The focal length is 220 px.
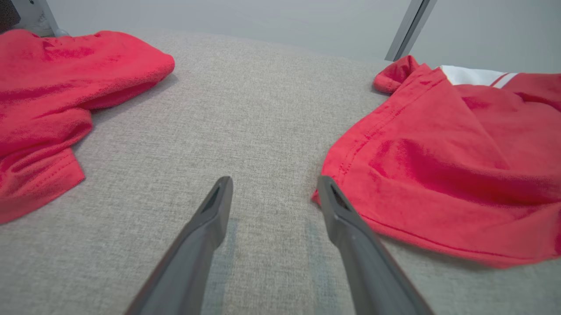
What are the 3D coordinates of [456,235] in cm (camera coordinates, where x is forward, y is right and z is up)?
(12.2, 10.4, -4.9)

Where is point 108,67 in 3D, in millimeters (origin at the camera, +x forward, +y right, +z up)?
(175, -142, 71)

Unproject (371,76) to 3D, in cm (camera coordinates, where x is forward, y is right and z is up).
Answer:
(27.4, 12.0, 9.7)

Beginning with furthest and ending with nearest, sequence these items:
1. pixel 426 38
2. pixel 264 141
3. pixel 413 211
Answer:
pixel 426 38 > pixel 264 141 > pixel 413 211

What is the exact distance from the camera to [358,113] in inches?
8.13

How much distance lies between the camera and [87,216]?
11.8 centimetres

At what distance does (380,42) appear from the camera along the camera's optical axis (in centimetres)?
57.6

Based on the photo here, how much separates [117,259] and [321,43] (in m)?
0.62

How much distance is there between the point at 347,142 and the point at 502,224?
10.5cm

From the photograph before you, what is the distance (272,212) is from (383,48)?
2.078 feet

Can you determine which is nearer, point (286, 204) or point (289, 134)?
point (286, 204)

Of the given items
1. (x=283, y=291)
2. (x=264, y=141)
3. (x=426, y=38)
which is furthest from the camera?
(x=426, y=38)

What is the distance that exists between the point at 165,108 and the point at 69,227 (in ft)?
0.35

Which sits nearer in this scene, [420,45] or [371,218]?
[371,218]

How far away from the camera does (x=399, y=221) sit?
126 mm

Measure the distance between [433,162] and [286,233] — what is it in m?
0.11

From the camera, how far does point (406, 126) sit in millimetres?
177

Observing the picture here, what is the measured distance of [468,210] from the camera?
0.13 m

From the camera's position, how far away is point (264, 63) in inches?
10.46

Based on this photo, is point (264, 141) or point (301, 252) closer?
point (301, 252)

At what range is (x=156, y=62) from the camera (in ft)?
0.63

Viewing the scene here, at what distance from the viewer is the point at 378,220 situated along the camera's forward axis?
0.412ft

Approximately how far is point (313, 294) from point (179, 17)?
0.68m
